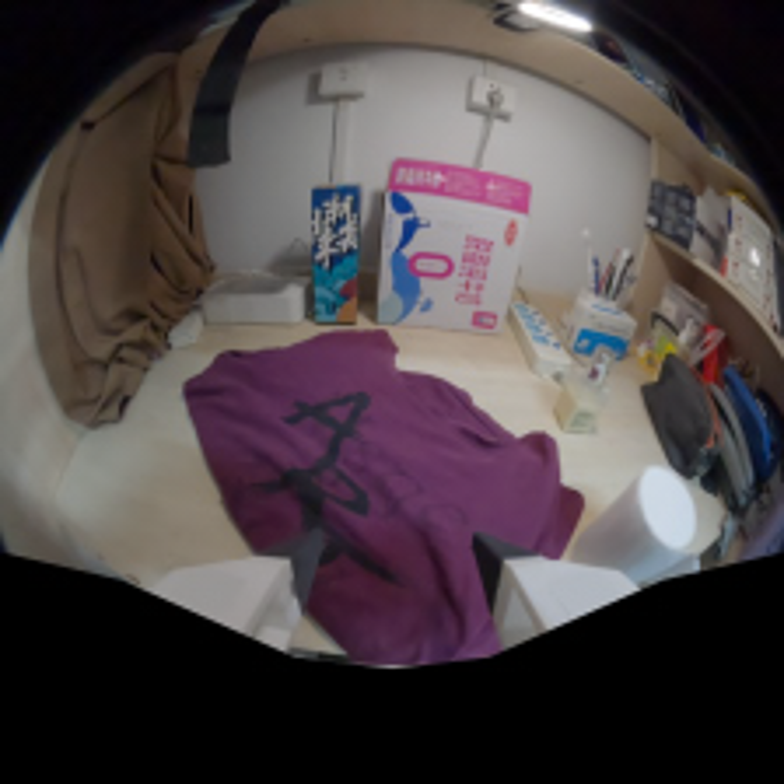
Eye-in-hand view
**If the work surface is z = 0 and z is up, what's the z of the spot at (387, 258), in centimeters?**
12.0 centimetres

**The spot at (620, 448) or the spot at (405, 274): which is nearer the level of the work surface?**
The spot at (620, 448)

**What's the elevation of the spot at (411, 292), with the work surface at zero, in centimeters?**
6.7 centimetres

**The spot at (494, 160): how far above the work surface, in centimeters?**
32.4 centimetres

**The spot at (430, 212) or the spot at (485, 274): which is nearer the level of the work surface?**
The spot at (485, 274)

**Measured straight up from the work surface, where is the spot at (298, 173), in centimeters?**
26.3 centimetres

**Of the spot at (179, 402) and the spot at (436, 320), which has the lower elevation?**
The spot at (179, 402)

